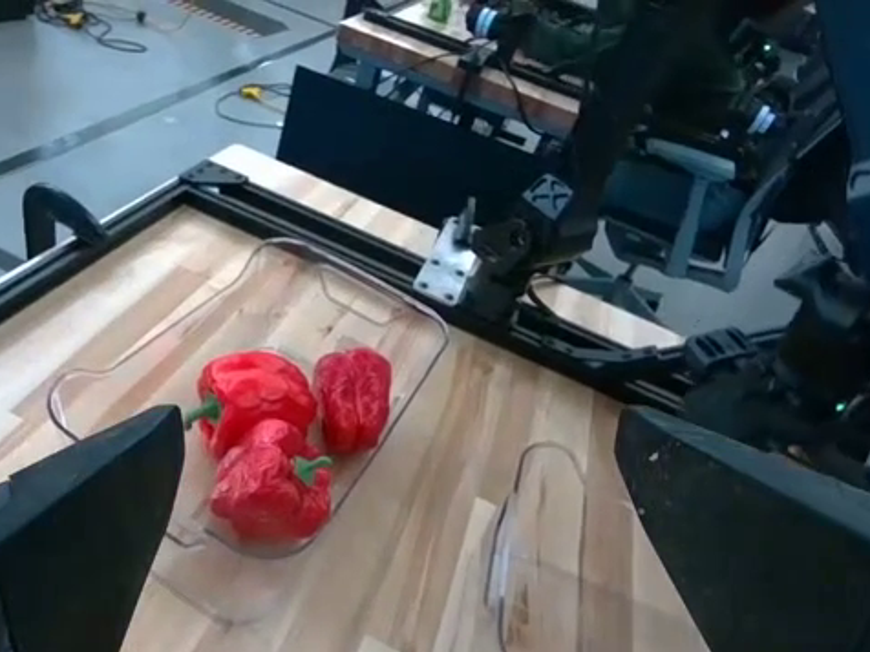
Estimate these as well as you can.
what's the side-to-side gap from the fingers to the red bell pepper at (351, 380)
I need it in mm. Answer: 12 left
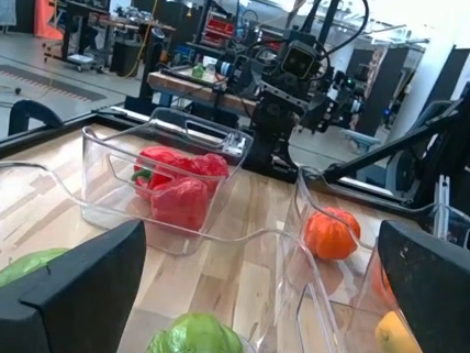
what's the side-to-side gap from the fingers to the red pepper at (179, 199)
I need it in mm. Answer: 77 left
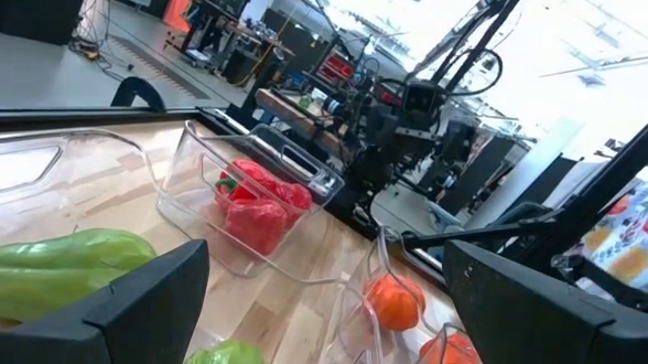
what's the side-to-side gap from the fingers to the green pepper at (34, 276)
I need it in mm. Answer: 162 left
